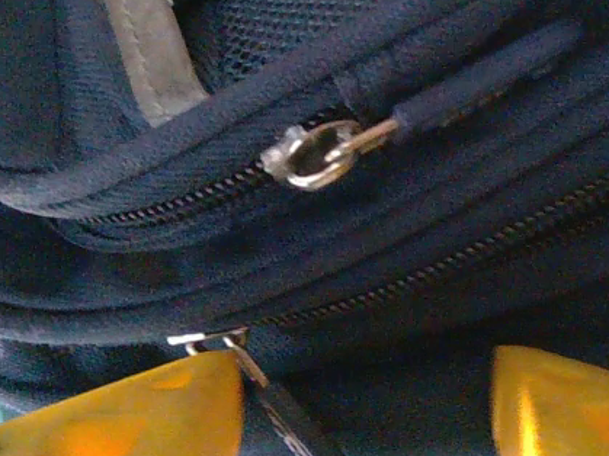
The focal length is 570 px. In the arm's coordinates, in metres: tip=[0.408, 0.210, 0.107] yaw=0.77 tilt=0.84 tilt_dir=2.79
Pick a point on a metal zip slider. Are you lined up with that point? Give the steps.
Metal zip slider: pixel (317, 452)
Spot straight below the gripper: (395, 371)
Offset right in the image ≈ -0.008 m
Offset up in the image ≈ -0.011 m
Image right, in the arm's axes = (cos(yaw), sin(yaw)) = (cos(0.77), sin(0.77)) = (0.718, 0.696)
Image up, in the arm's axes = (-sin(yaw), cos(yaw)) = (-0.696, 0.718)
Move = offset right * image right + offset up * image up = -0.008 * (0.718, 0.696) + (-0.011) * (-0.696, 0.718) = (0.002, -0.013) m
New position = tip + move = (0.408, 0.210) + (0.002, -0.013) = (0.410, 0.197) m
Length of the move = sqrt(0.002^2 + (-0.013)^2) = 0.013 m
Lined up (within 0.02 m)? 0.013 < 0.02, so yes
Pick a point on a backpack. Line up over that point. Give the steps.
Backpack: pixel (401, 95)
Spot straight below the gripper: (395, 371)
Offset right in the image ≈ 0.016 m
Offset up in the image ≈ 0.039 m
Image right, in the arm's axes = (cos(yaw), sin(yaw)) = (cos(0.77), sin(0.77)) = (0.718, 0.696)
Image up, in the arm's axes = (-sin(yaw), cos(yaw)) = (-0.696, 0.718)
Move = offset right * image right + offset up * image up = 0.016 * (0.718, 0.696) + 0.039 * (-0.696, 0.718) = (-0.016, 0.039) m
New position = tip + move = (0.408, 0.210) + (-0.016, 0.039) = (0.392, 0.249) m
Length of the move = sqrt((-0.016)^2 + 0.039^2) = 0.042 m
Lined up to begin with (within 0.02 m)? 0.042 >= 0.02, so no
